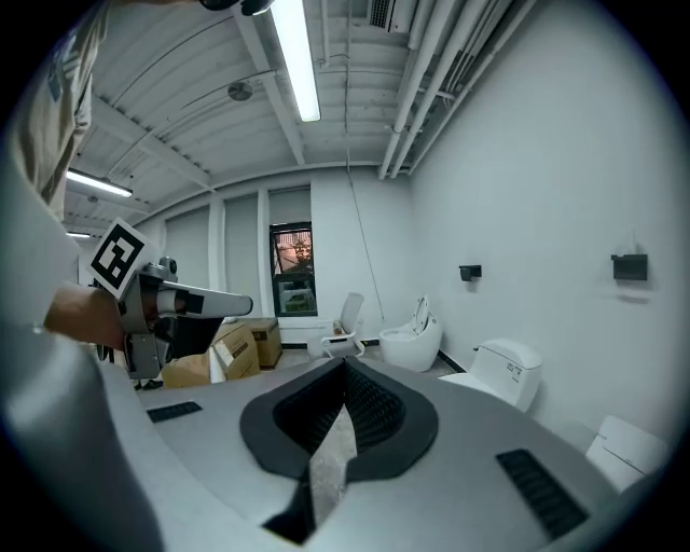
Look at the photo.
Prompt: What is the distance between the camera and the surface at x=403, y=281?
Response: 221.8 cm.

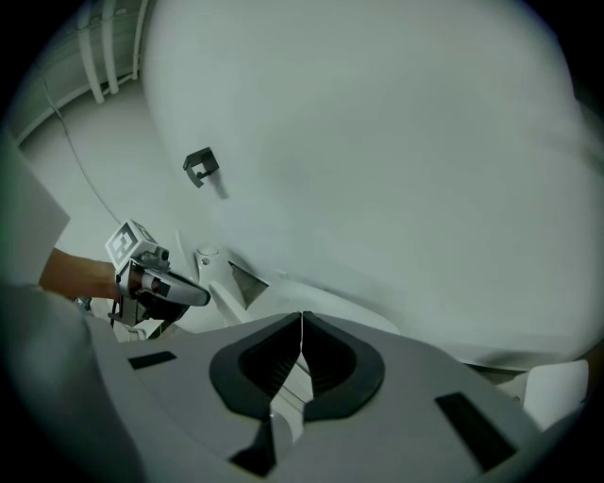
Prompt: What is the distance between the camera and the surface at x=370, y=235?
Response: 31.5 cm.

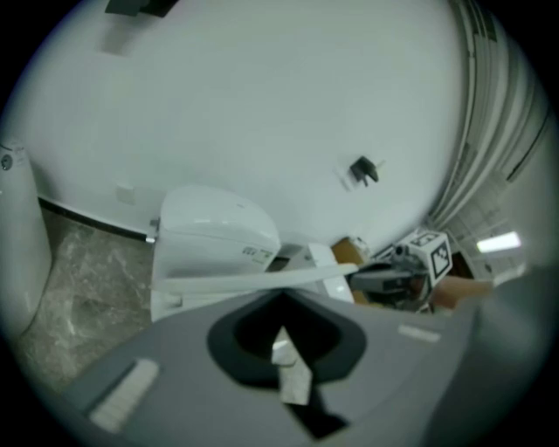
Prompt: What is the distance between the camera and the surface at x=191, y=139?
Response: 34.8 cm.

